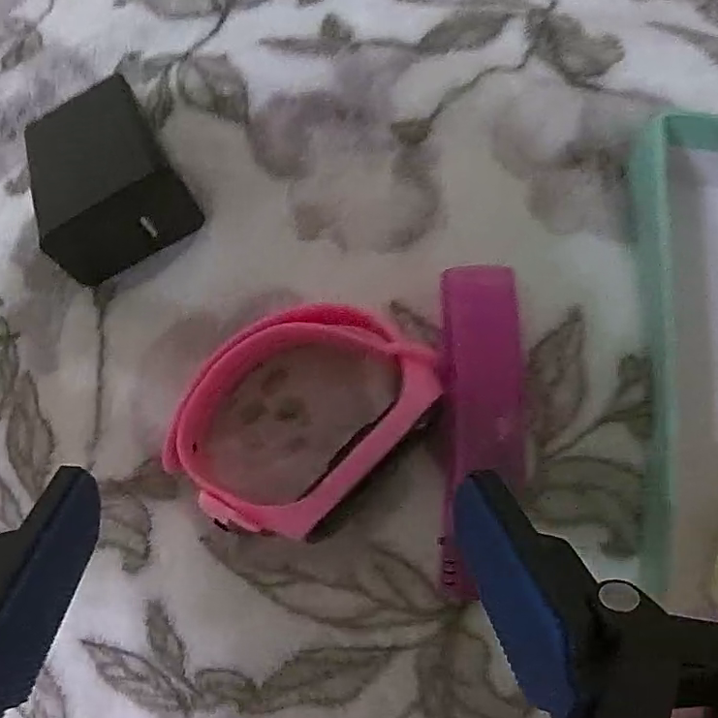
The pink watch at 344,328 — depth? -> 14.1 cm.
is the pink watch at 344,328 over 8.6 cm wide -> Nope.
